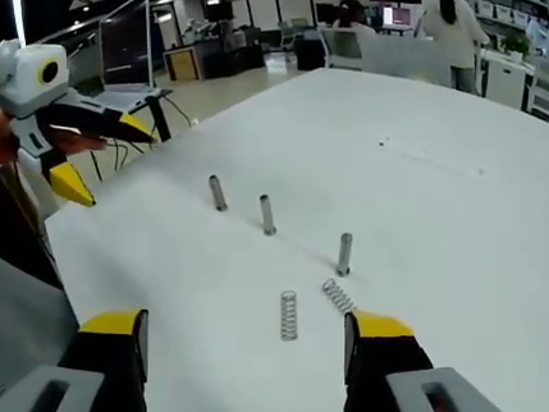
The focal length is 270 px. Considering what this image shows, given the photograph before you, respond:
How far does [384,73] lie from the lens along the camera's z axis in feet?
3.577

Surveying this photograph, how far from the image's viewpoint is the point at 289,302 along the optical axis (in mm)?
275

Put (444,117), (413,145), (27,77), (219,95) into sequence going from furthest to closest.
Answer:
(219,95)
(444,117)
(413,145)
(27,77)

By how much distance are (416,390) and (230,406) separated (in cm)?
20.8

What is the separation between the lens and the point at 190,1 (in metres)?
4.600

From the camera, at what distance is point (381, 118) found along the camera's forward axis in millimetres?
608

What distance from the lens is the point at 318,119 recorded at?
63.4 centimetres

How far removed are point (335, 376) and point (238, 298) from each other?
13.6 cm

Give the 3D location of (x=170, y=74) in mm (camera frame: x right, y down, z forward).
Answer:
(-2039, -2668, 4733)

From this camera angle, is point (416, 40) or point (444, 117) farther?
point (416, 40)

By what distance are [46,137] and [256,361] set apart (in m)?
0.292

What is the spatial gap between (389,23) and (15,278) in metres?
3.691

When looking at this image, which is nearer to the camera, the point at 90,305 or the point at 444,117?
the point at 90,305

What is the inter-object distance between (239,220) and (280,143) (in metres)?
0.235

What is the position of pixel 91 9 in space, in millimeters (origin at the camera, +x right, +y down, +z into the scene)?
(-3748, -4232, 3623)

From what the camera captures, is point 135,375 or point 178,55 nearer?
point 135,375

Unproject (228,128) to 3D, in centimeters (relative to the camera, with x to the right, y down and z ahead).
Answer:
(-11.4, -19.7, 66.1)

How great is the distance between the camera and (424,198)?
0.371m

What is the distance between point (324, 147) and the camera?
0.522m

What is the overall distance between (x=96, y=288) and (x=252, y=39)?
571.4 cm

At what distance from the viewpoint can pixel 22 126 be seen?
16.4cm

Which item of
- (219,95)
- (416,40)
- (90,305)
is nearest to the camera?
(90,305)

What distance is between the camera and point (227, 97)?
11.333 feet
